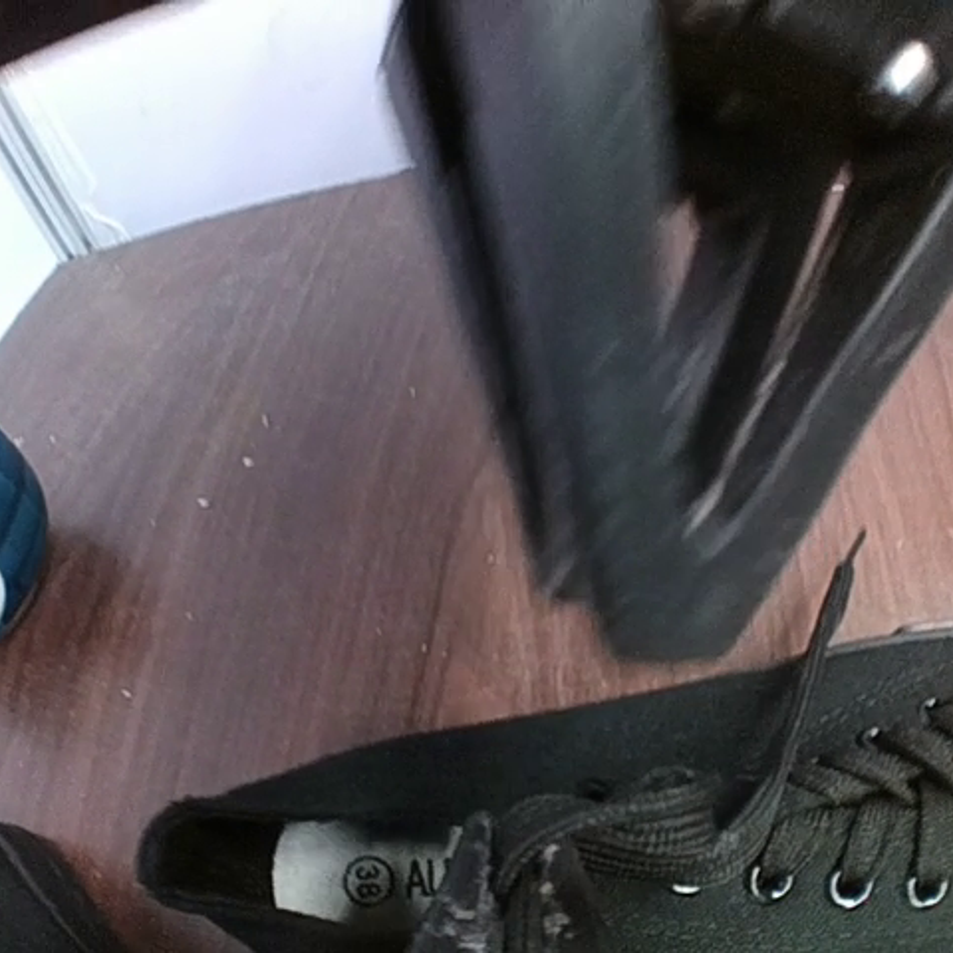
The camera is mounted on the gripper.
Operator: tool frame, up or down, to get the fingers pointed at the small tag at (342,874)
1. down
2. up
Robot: 1
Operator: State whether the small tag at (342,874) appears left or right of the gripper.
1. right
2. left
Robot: 2
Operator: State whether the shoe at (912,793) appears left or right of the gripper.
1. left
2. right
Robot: 2
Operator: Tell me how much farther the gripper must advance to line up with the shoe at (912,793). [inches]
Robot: 0.3 in
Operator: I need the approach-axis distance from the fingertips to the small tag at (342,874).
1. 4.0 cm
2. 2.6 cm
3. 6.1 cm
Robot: 2
